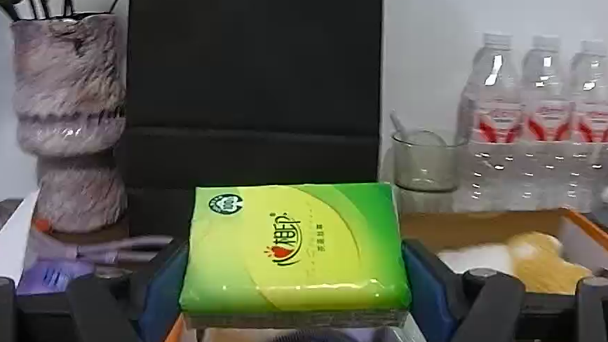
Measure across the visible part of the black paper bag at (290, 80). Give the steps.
Physical size ≈ 24.5 cm
Edge pixels: (127, 77), (380, 82)
Size in the image = √((380 - 127)² + (82 - 77)²) = 253 px
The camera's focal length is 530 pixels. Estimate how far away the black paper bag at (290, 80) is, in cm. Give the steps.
Depth = focal length · physical size / size in the image = 530 · 24.5 / 253 = 51.3 cm
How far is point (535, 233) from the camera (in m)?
0.42
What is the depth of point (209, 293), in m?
0.13
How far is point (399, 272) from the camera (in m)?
0.13
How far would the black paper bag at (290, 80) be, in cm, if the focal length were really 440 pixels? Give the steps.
Depth = focal length · physical size / size in the image = 440 · 24.5 / 253 = 42.6 cm
